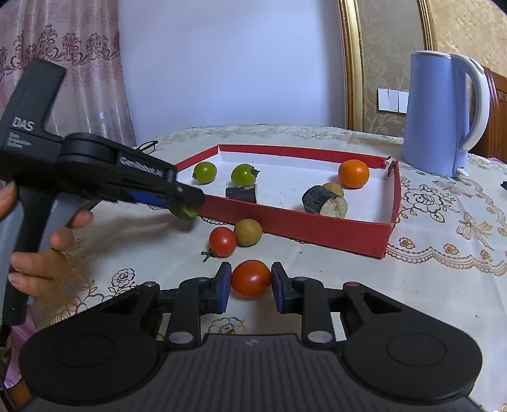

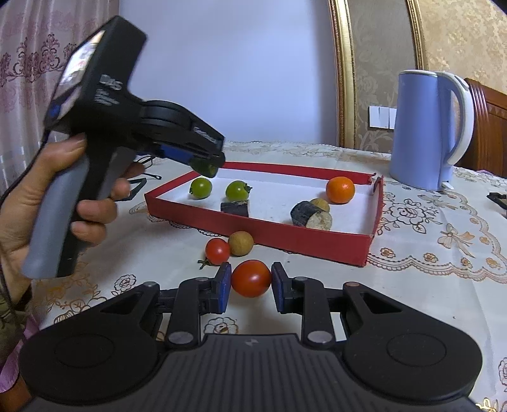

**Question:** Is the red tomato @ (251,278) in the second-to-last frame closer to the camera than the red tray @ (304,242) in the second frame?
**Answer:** yes

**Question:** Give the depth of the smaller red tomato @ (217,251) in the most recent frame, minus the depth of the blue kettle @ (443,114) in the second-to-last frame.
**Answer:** -52mm

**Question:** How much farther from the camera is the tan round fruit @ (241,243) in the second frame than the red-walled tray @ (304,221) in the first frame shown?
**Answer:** 32mm

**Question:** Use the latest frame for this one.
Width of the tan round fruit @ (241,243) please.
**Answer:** ~25mm

